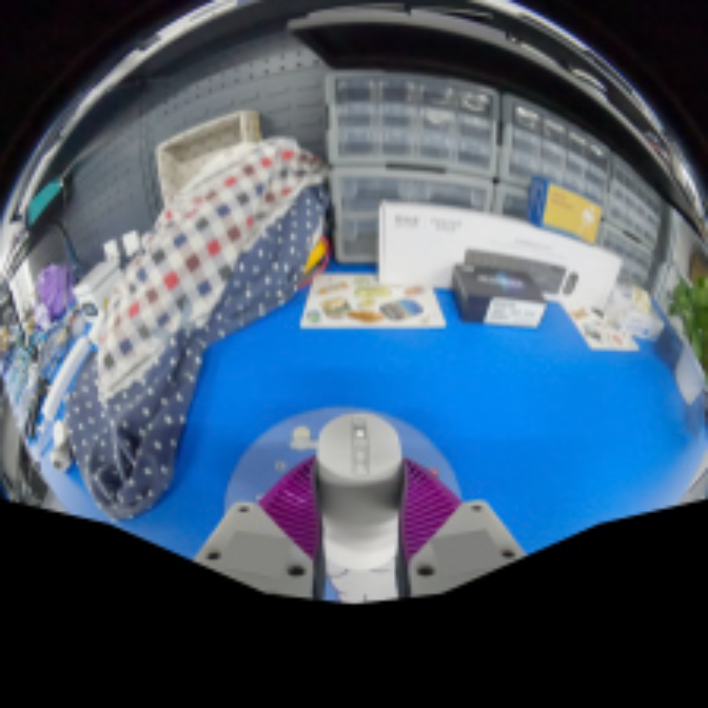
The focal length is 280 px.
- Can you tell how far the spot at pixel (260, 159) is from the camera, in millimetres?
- I'd say 337 mm.
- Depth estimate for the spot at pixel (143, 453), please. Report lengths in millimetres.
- 200 mm, roughly.
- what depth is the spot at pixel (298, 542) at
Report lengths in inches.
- Close to 3.1 in.
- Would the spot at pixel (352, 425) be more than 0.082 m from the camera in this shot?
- yes
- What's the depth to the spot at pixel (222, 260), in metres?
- Looks like 0.329 m.
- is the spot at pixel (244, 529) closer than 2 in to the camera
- no
